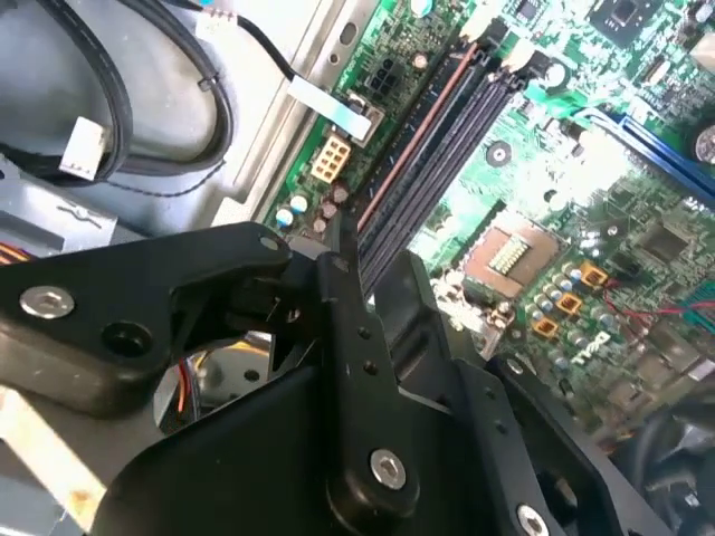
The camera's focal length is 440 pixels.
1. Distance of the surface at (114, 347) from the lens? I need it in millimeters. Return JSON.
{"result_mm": 65}
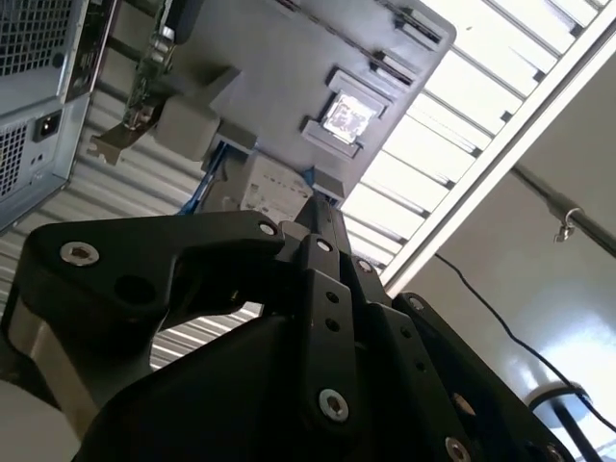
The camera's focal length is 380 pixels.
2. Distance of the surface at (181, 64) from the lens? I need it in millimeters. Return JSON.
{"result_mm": 317}
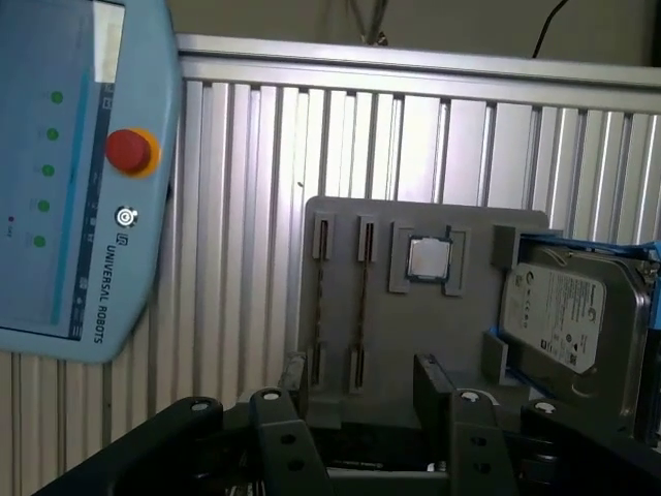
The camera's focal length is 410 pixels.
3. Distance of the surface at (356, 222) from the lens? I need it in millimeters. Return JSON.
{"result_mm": 339}
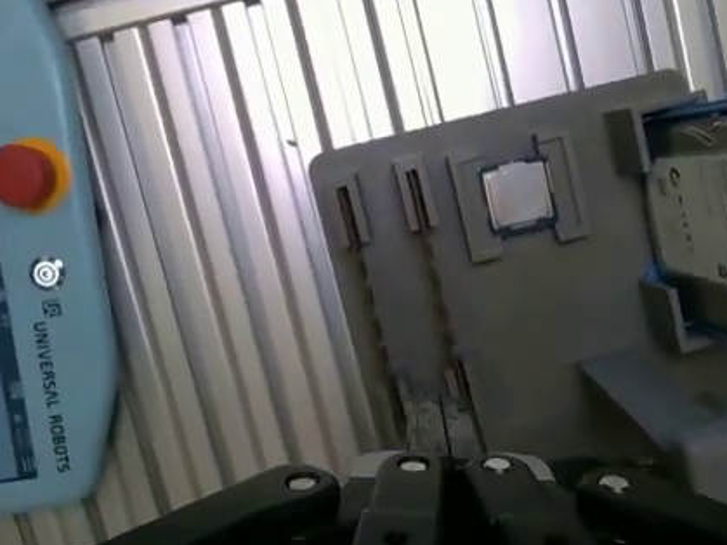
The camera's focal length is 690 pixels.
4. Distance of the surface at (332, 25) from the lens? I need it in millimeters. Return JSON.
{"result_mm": 358}
